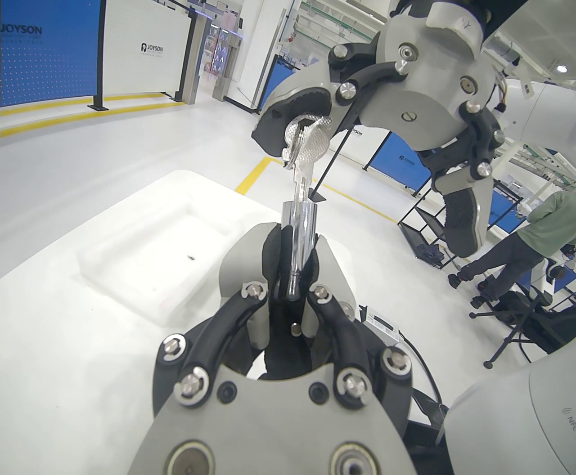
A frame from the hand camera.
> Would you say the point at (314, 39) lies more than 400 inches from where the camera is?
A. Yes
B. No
B
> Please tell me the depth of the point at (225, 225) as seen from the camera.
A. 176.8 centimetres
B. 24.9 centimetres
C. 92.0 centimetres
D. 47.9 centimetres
D
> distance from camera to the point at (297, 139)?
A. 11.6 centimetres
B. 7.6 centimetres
A
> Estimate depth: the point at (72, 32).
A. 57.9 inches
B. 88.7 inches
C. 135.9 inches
A
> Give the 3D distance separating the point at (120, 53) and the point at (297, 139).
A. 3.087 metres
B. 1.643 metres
A
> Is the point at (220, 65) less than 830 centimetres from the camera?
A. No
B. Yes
B
